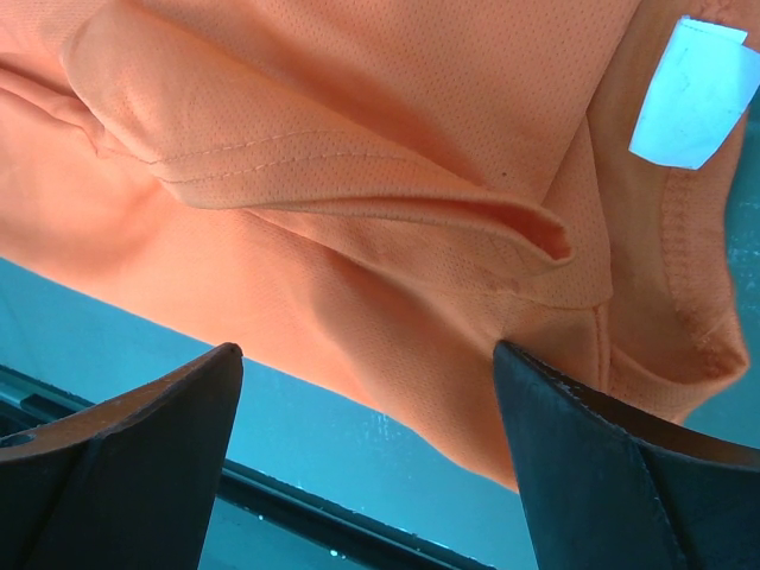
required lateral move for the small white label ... right
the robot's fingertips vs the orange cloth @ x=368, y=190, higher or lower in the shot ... lower
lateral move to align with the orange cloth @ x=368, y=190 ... right 0.1 cm
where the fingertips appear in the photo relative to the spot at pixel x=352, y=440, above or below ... above
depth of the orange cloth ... 10.9 cm
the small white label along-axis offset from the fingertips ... 1.1 cm
